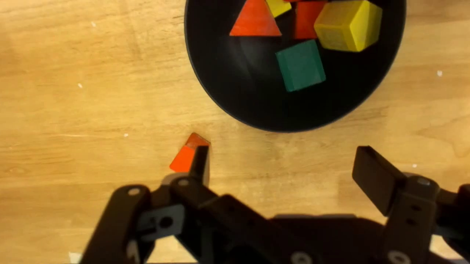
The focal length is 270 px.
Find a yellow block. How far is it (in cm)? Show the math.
Position in the image: (350, 18)
Edge pixels: (315, 23), (379, 26)
Size in pixels = √((379 − 315)² + (26 − 23)²) = 64 px
Actual size ≈ 5.2 cm
Distance from the camera = focal length × actual size ÷ size in pixels = 270 × 5.2 ÷ 64 = 21.9 cm
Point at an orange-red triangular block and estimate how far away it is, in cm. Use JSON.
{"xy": [255, 23], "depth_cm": 23.8}
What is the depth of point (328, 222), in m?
0.09
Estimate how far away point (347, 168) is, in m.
0.33
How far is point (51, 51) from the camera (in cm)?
30.5
